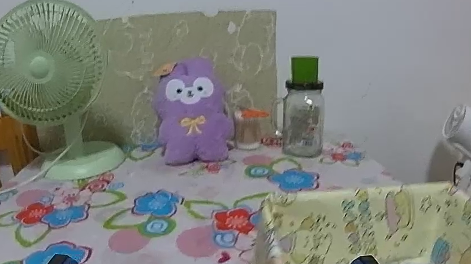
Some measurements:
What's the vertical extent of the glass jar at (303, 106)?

13.1 cm.

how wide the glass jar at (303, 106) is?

7.8 cm.

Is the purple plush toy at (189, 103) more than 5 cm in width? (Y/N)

Y.

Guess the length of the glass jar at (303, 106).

13.8 cm.

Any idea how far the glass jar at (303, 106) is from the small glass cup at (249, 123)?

11.5 cm.

